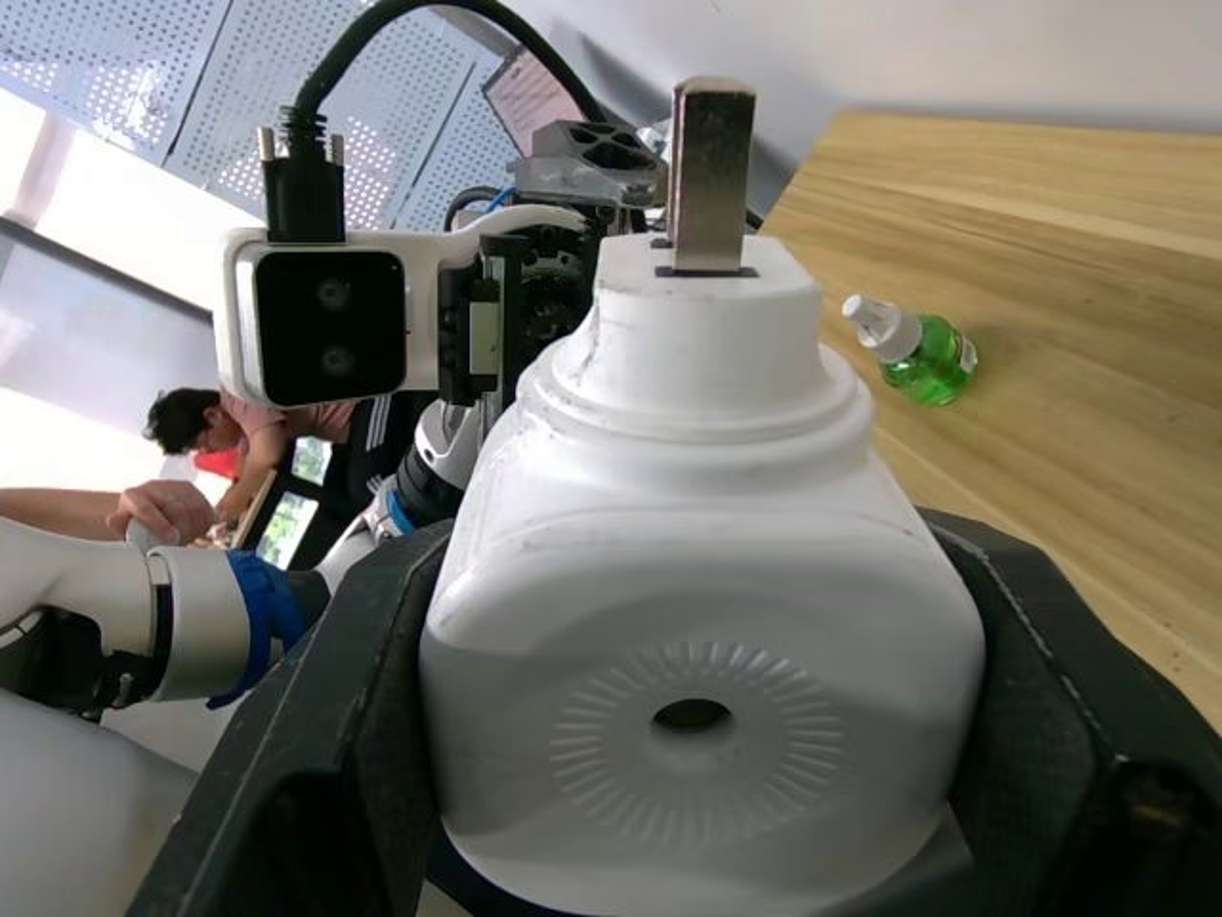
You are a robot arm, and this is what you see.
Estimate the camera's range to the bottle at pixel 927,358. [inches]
Depth: 15.7in.
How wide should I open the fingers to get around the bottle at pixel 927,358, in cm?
roughly 3.8cm
